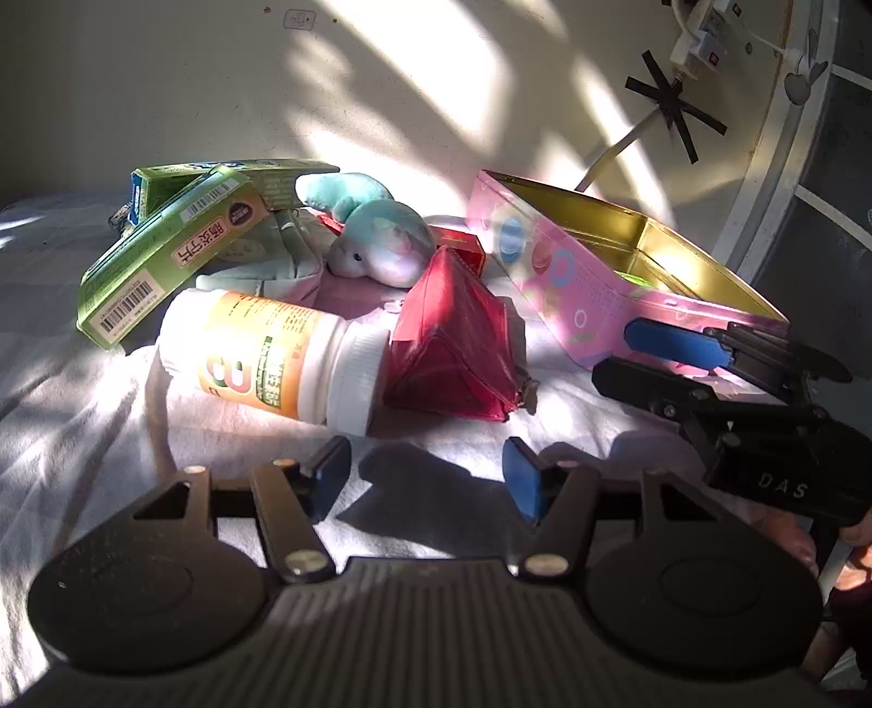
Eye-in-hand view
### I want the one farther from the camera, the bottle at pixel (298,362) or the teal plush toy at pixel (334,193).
The teal plush toy.

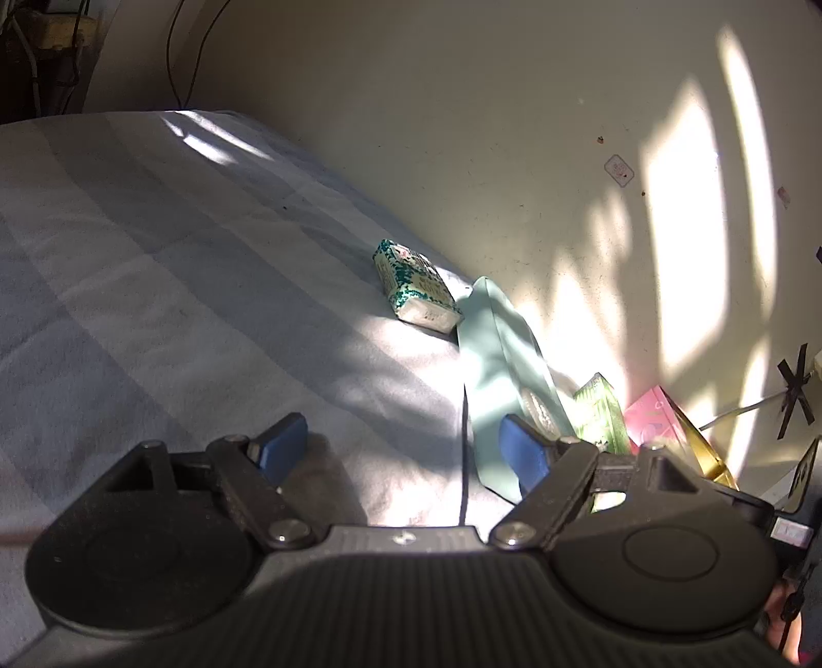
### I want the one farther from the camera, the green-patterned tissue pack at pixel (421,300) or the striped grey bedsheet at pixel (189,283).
The green-patterned tissue pack.

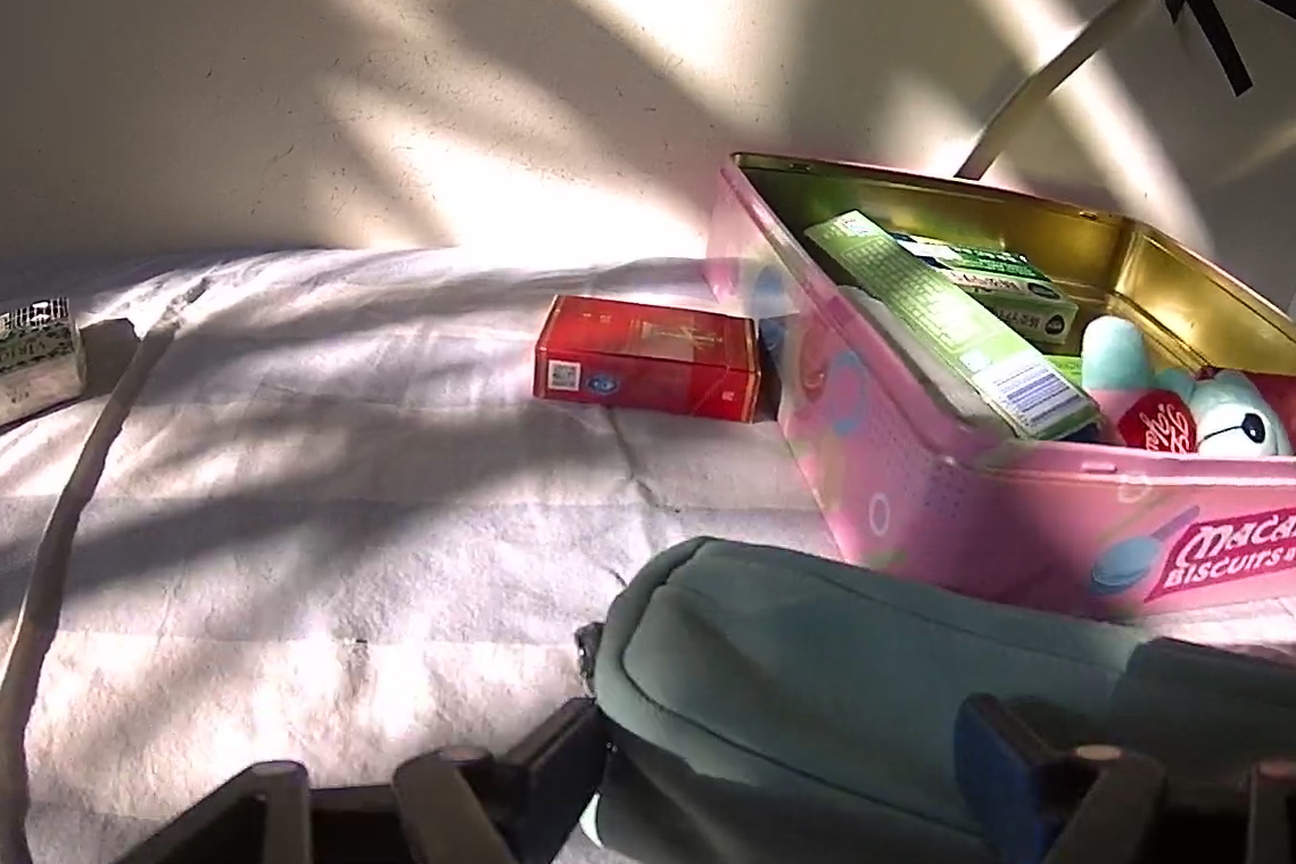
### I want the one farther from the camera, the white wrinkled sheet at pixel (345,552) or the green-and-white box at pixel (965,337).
The green-and-white box.

